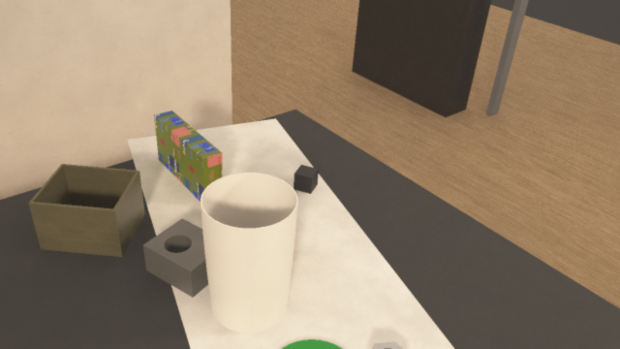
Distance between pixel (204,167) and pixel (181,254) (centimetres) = 14.8
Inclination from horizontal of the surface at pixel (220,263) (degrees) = 88
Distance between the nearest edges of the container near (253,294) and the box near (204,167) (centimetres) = 14.7
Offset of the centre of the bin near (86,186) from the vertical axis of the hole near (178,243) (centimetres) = 13.7
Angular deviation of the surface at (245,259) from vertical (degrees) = 1
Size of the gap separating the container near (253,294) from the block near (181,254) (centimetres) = 1.3
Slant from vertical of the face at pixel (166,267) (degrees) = 0
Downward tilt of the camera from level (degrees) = 33
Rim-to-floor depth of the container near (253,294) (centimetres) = 14.1
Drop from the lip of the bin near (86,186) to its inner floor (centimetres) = 6.7
